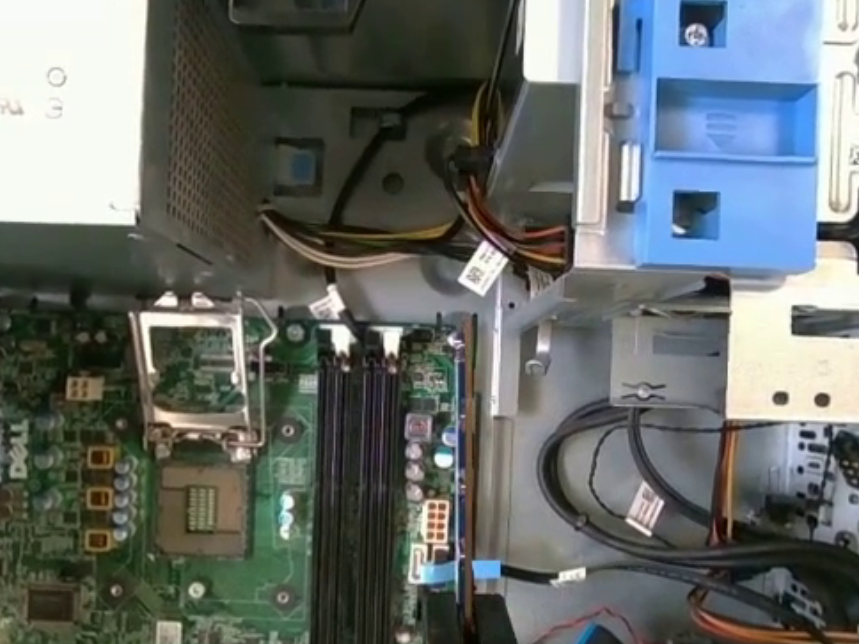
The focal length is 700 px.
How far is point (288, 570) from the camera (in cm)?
31.4
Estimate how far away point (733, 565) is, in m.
0.286
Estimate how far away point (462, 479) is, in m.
0.307
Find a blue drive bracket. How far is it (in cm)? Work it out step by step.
Pixel: (721, 43)
Edge pixels: (634, 119), (817, 119)
Apparent span = 817 - 634 = 183 px
Actual span ≈ 4.1 cm
Depth = focal length × actual span / apparent span = 700 × 4.1 / 183 = 15.7 cm
